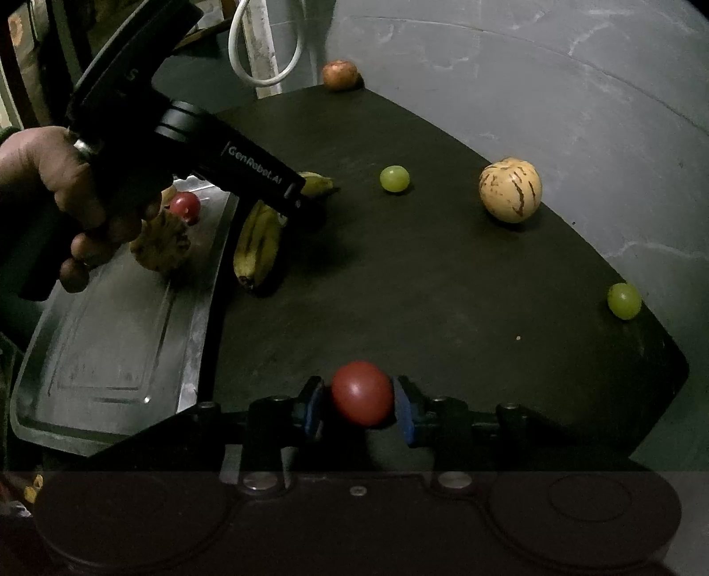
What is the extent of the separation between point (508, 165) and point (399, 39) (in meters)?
0.293

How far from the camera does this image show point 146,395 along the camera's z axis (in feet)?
0.586

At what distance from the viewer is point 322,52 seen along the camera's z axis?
602 millimetres

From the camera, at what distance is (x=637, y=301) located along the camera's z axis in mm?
170

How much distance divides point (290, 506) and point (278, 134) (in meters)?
0.443

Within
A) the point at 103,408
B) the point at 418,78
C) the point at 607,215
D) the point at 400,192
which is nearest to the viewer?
the point at 103,408

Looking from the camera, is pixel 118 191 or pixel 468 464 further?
pixel 118 191

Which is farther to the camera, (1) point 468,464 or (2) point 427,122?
(2) point 427,122

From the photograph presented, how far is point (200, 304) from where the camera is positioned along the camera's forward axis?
203mm

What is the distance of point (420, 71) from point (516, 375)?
38.8cm

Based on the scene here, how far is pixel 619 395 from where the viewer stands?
0.506ft

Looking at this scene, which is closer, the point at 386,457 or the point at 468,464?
the point at 468,464

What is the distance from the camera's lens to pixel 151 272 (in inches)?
9.81

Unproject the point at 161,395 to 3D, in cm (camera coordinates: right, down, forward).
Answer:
(-12.6, 5.7, 17.8)

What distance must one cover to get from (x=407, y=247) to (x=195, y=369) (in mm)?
167

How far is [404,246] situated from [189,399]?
179mm

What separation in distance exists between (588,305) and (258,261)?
0.232 metres

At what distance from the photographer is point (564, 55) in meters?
0.169

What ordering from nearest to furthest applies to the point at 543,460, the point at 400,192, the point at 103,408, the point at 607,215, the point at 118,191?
the point at 543,460 → the point at 118,191 → the point at 103,408 → the point at 607,215 → the point at 400,192

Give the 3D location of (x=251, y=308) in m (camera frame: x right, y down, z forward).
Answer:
(-0.073, 0.003, 0.217)

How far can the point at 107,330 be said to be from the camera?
214mm

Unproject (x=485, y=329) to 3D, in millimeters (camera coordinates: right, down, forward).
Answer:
(77, 15, 193)

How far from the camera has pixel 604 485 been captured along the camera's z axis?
1.73 inches
